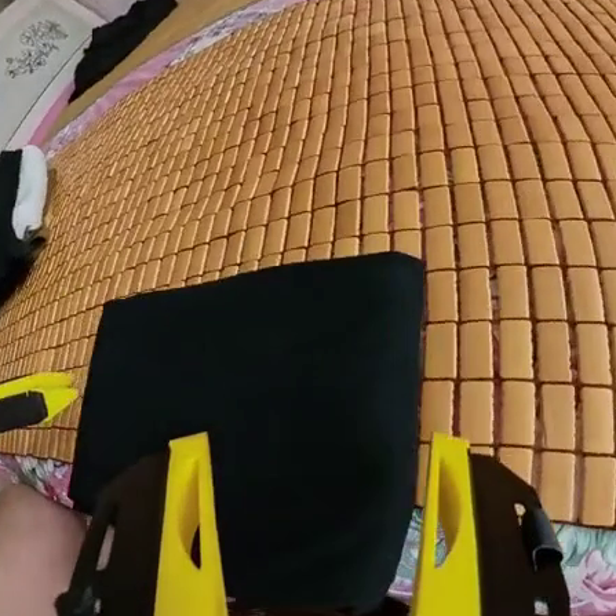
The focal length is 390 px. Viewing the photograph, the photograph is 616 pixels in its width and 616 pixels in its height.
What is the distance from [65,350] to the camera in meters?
0.454

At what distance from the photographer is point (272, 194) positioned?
1.229 feet

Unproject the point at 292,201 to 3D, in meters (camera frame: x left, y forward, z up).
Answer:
(0.014, 0.349, 0.095)

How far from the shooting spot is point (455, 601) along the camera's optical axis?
54 millimetres

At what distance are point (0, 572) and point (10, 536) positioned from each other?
0.056 m

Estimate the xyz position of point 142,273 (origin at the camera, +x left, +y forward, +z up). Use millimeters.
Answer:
(183, 421, 46)

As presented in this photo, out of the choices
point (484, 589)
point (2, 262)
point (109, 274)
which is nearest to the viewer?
point (484, 589)

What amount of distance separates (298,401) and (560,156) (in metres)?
0.266

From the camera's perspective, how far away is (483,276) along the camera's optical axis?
23.9 cm

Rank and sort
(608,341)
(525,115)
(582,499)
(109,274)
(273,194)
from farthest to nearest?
1. (109,274)
2. (273,194)
3. (525,115)
4. (608,341)
5. (582,499)

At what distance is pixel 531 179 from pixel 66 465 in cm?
52.6

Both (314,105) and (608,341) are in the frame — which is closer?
(608,341)

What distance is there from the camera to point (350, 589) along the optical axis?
0.527ft

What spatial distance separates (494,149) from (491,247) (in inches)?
3.80

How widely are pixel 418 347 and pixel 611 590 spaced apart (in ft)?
0.602

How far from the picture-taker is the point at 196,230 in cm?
40.8

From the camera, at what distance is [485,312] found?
227mm

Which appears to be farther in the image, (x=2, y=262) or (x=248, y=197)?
(x=2, y=262)

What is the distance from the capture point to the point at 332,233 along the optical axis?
12.27 inches

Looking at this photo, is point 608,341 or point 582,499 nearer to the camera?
point 582,499

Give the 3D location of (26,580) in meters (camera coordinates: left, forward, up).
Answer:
(0.319, 0.282, -0.267)

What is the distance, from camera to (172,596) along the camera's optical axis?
5.6 cm

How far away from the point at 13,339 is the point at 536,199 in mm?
750
